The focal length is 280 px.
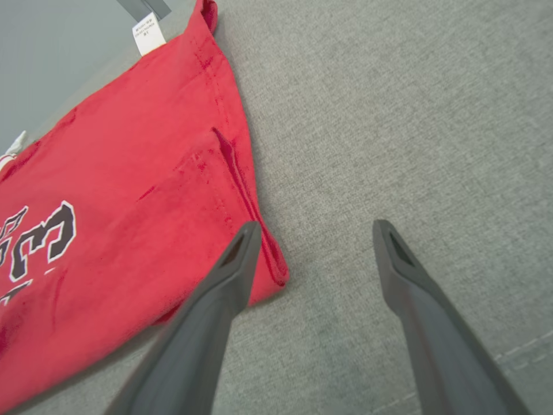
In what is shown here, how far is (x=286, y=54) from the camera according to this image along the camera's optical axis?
177 millimetres

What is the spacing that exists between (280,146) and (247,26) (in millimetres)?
126

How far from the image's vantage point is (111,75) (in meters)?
0.332

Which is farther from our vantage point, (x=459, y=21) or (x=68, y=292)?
(x=68, y=292)

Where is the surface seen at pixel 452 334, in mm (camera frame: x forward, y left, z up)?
(59, -39, -28)

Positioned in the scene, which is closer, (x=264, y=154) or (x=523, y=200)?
(x=523, y=200)

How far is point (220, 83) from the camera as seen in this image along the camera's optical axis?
0.189 m

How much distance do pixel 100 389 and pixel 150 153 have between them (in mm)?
140

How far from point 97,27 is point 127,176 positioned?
633 mm

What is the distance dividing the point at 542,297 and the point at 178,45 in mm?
289

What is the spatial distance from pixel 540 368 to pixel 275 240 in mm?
103

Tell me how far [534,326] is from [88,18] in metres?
0.838

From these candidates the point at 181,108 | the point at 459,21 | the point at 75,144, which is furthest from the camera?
the point at 75,144

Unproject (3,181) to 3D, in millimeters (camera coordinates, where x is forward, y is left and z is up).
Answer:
(327, 297, 28)

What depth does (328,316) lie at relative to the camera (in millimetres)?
110

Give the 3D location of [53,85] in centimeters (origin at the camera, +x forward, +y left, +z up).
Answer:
(69.7, 52.0, 28.6)

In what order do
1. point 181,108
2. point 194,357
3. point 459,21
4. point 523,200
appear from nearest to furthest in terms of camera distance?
point 194,357 → point 523,200 → point 459,21 → point 181,108

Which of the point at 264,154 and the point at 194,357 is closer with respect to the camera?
the point at 194,357

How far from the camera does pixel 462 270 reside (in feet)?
0.303

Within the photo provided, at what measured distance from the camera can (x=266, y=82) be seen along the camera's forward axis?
17.4 cm

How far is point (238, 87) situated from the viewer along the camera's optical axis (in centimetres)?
18.6

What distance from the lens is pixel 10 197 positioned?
0.296m

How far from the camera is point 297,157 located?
0.142m
